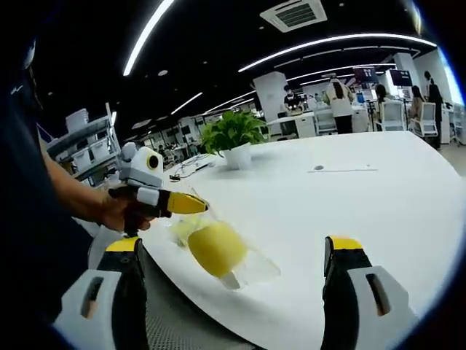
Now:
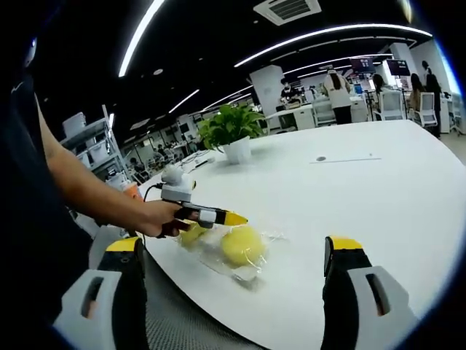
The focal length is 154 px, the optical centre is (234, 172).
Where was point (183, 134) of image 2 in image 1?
[185, 136]
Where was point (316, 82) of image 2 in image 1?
[318, 90]
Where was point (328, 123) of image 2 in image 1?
[329, 132]
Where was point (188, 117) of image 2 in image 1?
[190, 119]
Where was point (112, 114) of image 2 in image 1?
[115, 112]
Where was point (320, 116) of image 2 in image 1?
[321, 124]
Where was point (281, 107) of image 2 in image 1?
[283, 114]
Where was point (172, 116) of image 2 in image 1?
[174, 117]
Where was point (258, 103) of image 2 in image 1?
[260, 108]
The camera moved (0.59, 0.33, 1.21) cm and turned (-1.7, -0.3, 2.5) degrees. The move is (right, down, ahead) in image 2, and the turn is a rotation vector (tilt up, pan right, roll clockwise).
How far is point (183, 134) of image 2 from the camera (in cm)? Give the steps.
Match in image 1: (185, 136)
Lens distortion: small
Corrected for the turn = (185, 136) rotated by (1.7, 0.3, -2.5) degrees = (184, 133)
Disparity in x = 184 - 183 = 1 px, too small to triangulate
Depth ~ 545.8 cm
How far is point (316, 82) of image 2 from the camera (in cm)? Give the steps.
Match in image 1: (318, 90)
Lens distortion: too large to triangulate
Depth ~ 471.1 cm
